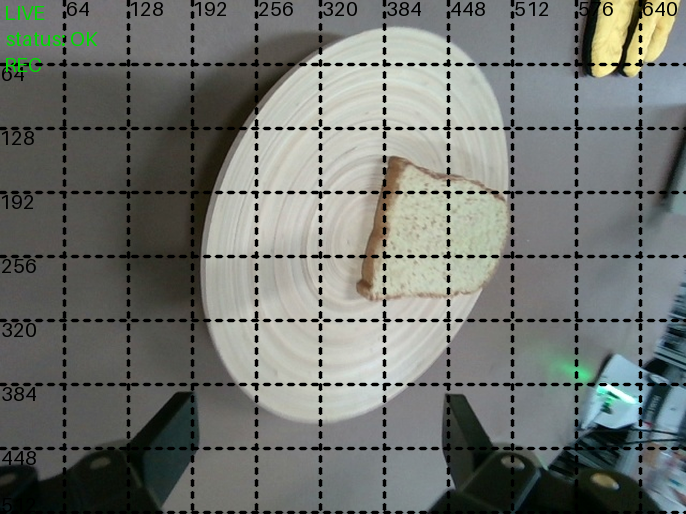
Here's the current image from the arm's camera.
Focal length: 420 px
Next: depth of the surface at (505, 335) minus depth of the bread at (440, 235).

10.1 inches.

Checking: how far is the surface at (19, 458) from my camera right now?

9.2 inches.

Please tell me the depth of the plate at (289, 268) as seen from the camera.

11.7 inches.

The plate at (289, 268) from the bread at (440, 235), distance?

5.5 inches.

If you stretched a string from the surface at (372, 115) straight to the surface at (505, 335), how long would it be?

17.5 inches.

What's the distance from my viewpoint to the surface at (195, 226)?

10.2 inches.

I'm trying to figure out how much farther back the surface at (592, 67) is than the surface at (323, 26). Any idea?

9.0 inches.

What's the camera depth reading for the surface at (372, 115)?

11.6 inches.

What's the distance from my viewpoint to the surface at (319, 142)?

10.8 inches.

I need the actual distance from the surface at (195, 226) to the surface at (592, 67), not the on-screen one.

20.2 inches.

